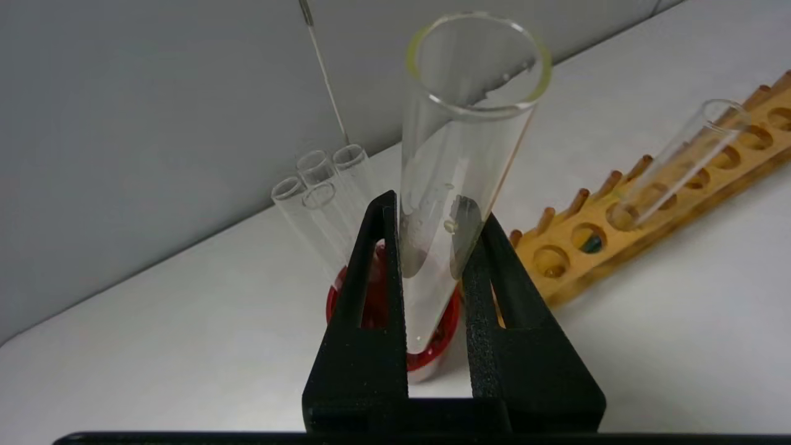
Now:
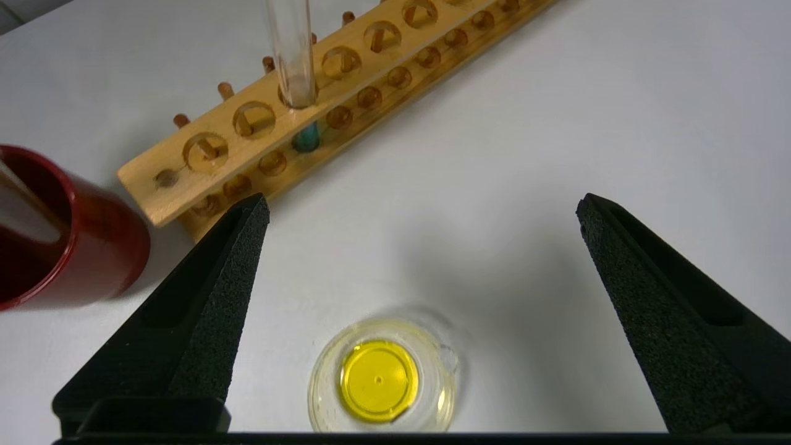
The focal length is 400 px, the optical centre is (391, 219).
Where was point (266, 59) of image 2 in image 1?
[582, 190]
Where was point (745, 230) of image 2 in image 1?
out of view
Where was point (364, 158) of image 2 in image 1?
[635, 279]
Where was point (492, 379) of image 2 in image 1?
out of view
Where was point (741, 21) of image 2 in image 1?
out of view
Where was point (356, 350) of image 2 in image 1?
out of view
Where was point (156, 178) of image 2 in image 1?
hidden
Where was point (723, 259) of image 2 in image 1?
out of view
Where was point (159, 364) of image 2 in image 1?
on the gripper
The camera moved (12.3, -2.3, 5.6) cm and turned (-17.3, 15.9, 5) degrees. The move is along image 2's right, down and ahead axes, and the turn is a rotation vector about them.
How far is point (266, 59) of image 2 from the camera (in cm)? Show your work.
Same point in image 1: (582, 190)
Lens distortion: small
Without the rotation = (582, 190) rotated by (17.3, -15.9, -5) degrees = (459, 58)
Disparity in x = 459 - 266 = 193 px
Pixels from centre = 459 - 391 = 68 px
Depth = (focal length * move right - pixels from centre * move ahead) / disparity = (400 * 12.3 - 68 * 5.6) / 193 = (4920 - 380.8) / 193 = 4539.2 / 193 = 23.5 cm
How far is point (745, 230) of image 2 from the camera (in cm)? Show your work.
Same point in image 1: out of view, so can't triangulate
Depth by eye ~ 33.6 cm
